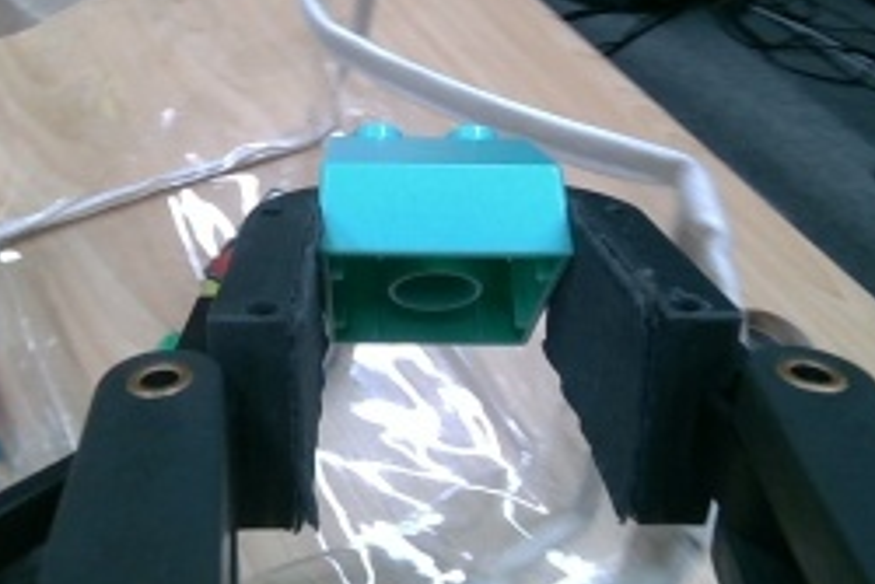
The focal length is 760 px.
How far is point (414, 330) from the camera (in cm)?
10.6
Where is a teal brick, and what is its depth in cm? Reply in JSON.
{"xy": [439, 250], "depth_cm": 9.1}
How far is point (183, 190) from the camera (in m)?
0.399
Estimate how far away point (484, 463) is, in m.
0.325
